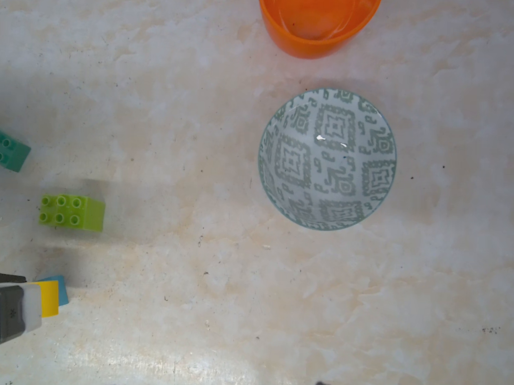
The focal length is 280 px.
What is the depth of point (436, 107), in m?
0.28
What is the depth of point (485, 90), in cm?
27.8
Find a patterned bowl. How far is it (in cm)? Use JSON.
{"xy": [328, 144], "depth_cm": 27.2}
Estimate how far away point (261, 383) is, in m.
0.29
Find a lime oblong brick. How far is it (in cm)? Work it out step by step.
Position in the image: (70, 211)
Opposite edges: (39, 207), (103, 215)
Size in the image = √((103 − 39)² + (215 − 207)²) = 64 px
True size ≈ 6.5 cm
Depth = focal length × true size ÷ size in the image = 280 × 6.5 ÷ 64 = 28.4 cm
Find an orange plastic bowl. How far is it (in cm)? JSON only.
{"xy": [319, 5], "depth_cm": 28.1}
